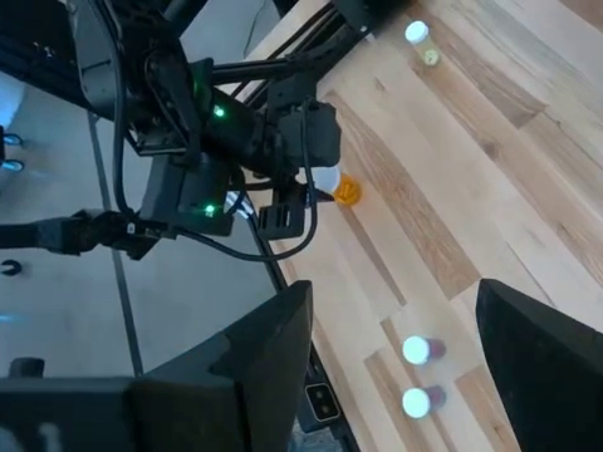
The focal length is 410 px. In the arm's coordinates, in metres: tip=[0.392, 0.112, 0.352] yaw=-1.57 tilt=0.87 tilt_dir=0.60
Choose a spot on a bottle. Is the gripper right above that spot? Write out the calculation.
Bottle: pixel (347, 190)
Where the gripper would land: (576, 345)
Error right in the image ≈ -0.238 m
Error up in the image ≈ 0.203 m
Image right, in the arm's axes = (cos(yaw), sin(yaw)) = (cos(-1.57), sin(-1.57)) = (0.001, -1.000)
Image up, in the arm's axes = (-sin(yaw), cos(yaw)) = (1.000, 0.001)
Move = error right × image right + error up × image up = -0.238 × (0.001, -1.000) + 0.203 × (1.000, 0.001) = (0.203, 0.238) m
Target = tip + move = (0.392, 0.112) + (0.203, 0.238) = (0.595, 0.350) m
Length of the move = √(0.203² + 0.238²) = 0.313 m
Lined up (within 0.02 m)? 0.313 ≥ 0.02, so no
